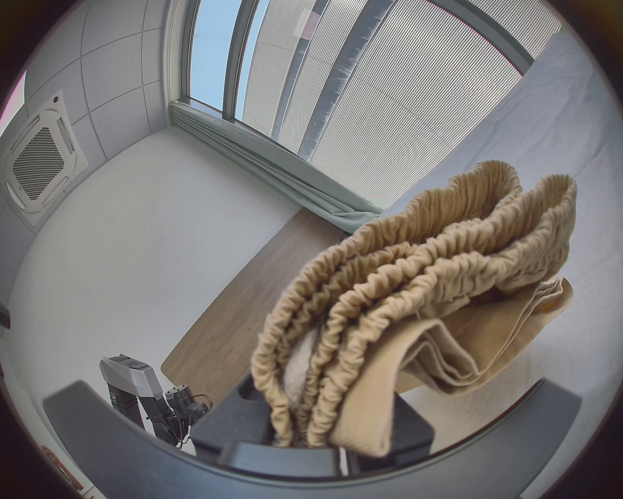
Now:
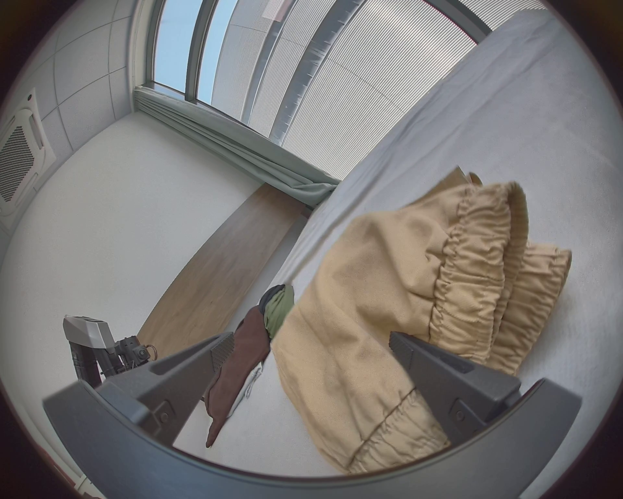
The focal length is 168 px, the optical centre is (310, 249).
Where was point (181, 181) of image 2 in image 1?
[220, 201]
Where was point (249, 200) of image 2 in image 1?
[288, 225]
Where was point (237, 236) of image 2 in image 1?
[276, 262]
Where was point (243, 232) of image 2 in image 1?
[282, 258]
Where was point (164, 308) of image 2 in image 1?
[199, 332]
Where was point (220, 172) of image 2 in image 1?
[258, 193]
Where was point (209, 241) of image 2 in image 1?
[248, 266]
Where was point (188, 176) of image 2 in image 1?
[226, 196]
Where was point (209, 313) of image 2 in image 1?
[246, 341]
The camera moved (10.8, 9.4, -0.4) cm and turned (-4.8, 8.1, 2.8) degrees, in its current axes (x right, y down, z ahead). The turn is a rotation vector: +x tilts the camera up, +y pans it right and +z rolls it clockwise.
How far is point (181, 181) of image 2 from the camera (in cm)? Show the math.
In image 1: (220, 201)
Lens distortion: too large to triangulate
Depth by eye: about 102.4 cm
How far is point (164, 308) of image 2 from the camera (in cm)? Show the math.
In image 1: (199, 332)
Lens distortion: too large to triangulate
Depth by eye: about 69.2 cm
